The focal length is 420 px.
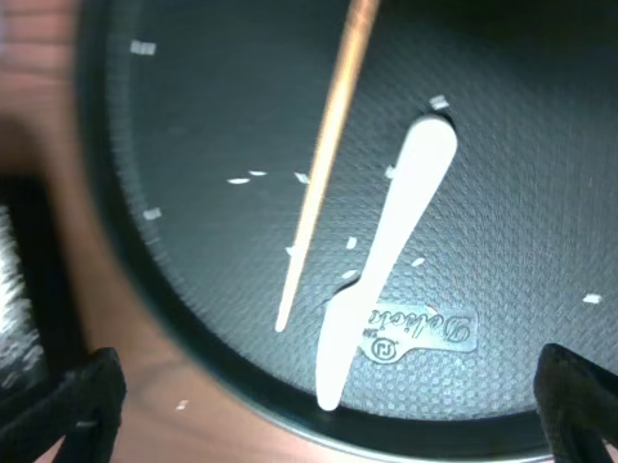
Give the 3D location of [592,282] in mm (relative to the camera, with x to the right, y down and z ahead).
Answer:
(138, 25, 195)

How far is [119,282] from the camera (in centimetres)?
28.1

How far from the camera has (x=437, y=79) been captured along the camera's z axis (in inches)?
7.56

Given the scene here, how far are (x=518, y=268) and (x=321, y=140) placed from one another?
118 millimetres

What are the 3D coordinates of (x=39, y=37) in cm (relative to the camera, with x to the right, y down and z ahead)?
(-15.8, -11.4, 25.1)

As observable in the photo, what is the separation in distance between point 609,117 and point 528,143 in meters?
0.034

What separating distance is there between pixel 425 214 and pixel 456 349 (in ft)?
0.253

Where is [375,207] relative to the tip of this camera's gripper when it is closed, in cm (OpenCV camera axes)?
(3.0, -4.7, 12.1)

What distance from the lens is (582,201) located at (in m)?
0.187

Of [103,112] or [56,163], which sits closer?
[103,112]

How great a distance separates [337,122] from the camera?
210 millimetres

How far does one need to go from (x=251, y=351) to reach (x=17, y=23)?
240 mm

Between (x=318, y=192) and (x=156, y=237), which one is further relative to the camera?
(x=156, y=237)

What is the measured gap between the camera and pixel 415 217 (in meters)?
0.211

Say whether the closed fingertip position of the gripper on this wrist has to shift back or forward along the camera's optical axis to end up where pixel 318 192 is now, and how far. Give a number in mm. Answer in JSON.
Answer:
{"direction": "forward", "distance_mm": 128}

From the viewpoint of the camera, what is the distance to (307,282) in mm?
239

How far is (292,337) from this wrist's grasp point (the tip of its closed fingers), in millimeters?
159

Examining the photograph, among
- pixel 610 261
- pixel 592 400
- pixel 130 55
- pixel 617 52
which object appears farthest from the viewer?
pixel 130 55

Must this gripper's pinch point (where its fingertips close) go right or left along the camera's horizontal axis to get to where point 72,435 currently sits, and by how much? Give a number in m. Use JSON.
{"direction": "left", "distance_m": 0.051}

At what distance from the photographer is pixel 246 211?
23.8 centimetres

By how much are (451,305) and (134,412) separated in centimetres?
24.1

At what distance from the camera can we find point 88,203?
0.890ft

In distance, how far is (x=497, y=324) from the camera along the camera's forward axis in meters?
0.214

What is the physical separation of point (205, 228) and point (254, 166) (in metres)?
0.049

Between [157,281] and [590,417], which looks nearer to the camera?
[590,417]

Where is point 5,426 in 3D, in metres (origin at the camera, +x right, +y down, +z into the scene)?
(-0.046, 0.029, 0.065)

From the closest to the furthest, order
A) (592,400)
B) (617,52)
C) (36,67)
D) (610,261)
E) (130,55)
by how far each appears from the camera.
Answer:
(592,400) < (617,52) < (610,261) < (130,55) < (36,67)
